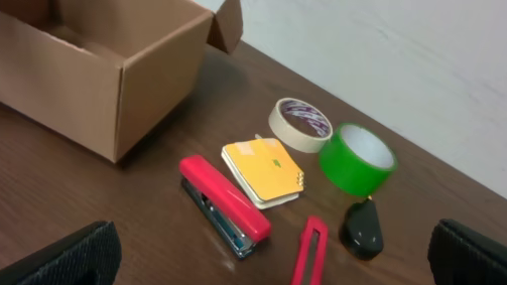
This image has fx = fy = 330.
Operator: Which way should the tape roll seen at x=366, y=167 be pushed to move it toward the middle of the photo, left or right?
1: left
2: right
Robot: 1
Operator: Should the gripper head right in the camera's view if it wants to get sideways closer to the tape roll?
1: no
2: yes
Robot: 2
